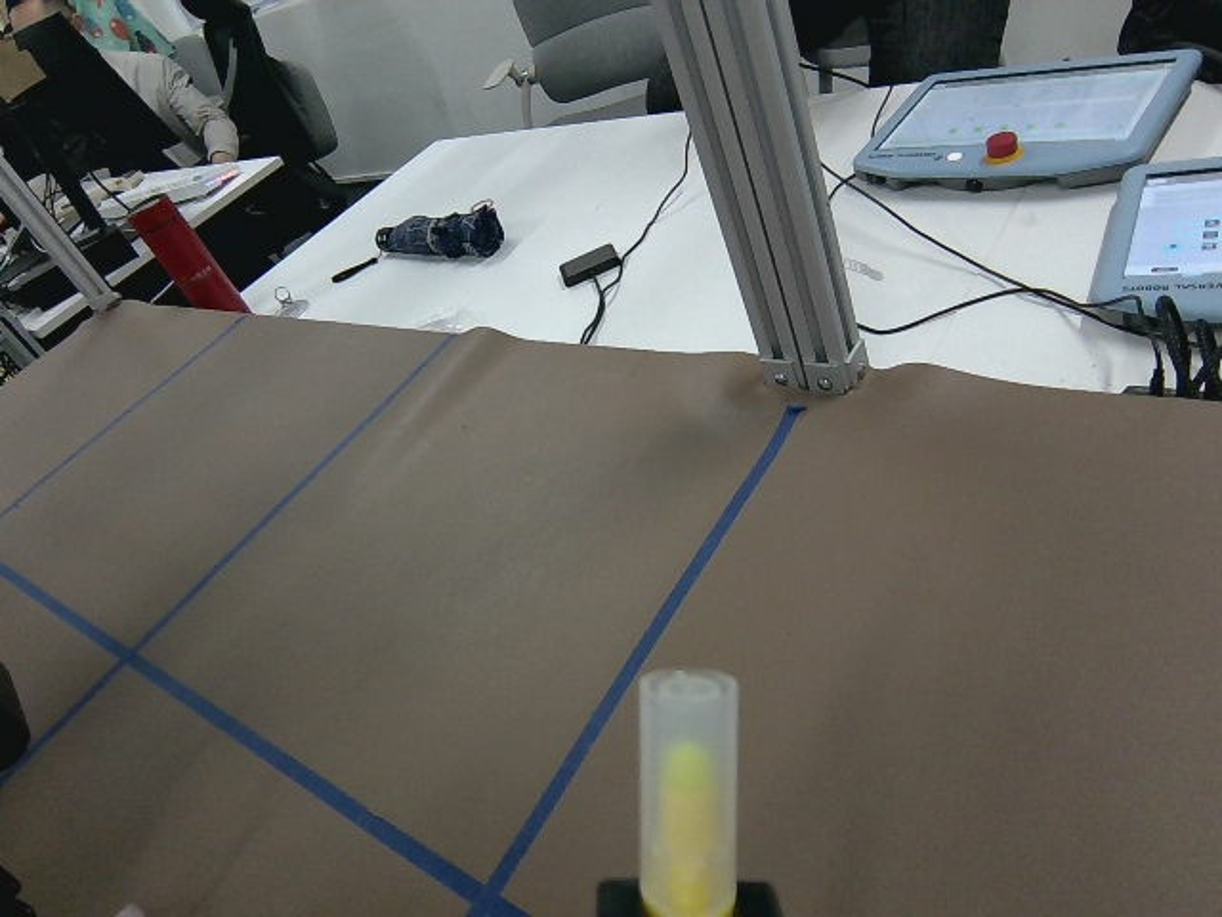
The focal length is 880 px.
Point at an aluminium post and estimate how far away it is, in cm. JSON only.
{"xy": [764, 191], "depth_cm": 50.9}
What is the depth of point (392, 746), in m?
0.51
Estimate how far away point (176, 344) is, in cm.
113.3
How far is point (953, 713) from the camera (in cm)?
40.5
